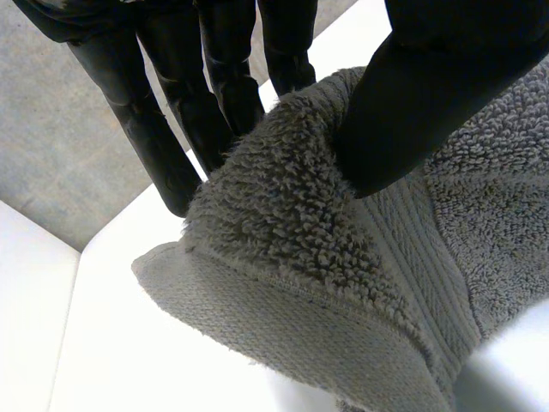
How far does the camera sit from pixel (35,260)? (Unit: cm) 58.3 cm
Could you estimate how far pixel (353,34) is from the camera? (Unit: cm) 61.6 cm
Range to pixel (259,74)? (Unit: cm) 75.0 cm
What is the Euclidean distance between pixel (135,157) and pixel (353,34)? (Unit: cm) 49.8 cm
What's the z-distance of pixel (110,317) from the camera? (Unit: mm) 440 mm
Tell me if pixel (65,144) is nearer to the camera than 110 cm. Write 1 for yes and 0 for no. 1
